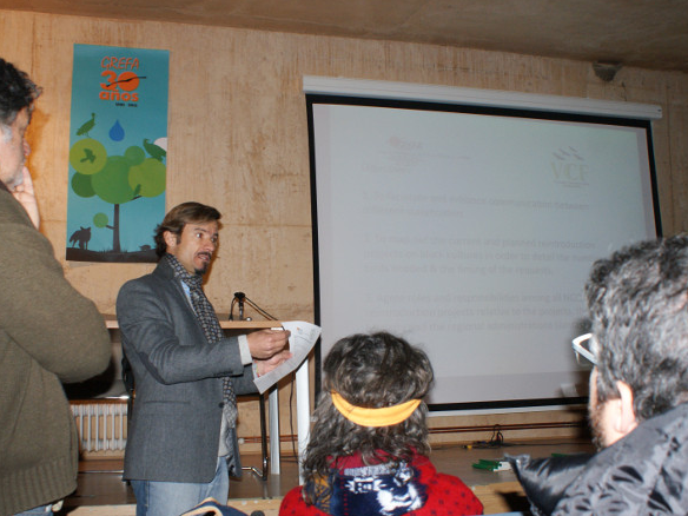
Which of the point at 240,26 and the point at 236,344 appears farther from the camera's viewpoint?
the point at 240,26

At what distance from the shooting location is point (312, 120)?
383cm

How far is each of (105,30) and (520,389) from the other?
3.42 metres

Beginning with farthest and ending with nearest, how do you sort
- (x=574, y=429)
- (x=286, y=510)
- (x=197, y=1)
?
(x=574, y=429)
(x=197, y=1)
(x=286, y=510)

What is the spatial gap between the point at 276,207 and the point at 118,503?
1.95 metres

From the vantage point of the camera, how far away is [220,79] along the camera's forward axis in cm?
383

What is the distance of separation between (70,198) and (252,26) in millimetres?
1561

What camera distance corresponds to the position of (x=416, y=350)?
1419mm

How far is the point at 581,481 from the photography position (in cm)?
65

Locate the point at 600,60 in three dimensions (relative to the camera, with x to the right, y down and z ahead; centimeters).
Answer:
(190, -146, 456)

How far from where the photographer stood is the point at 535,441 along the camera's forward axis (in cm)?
405

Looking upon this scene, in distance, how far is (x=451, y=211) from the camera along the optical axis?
13.2ft

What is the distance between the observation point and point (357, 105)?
12.8 ft

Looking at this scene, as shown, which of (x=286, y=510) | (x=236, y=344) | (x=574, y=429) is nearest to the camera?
(x=286, y=510)

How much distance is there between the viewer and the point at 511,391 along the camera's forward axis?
3.92 m

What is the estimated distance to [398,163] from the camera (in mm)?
3940

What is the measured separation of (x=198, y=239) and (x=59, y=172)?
1729 millimetres

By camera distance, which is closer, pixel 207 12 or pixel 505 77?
pixel 207 12

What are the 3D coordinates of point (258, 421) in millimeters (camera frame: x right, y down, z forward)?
(-509, 972, 3620)

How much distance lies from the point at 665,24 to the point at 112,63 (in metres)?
3.52

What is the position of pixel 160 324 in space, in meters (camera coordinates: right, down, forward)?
(-0.58, 0.21, 1.93)

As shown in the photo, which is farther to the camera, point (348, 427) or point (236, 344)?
point (236, 344)

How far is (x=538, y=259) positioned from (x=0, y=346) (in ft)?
12.0
